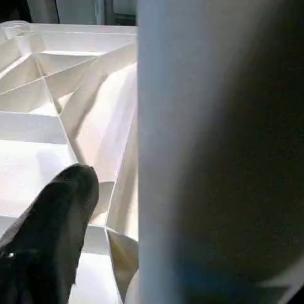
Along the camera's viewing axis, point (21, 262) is 51mm out.
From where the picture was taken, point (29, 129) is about 246mm away.
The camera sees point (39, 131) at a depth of 247mm.
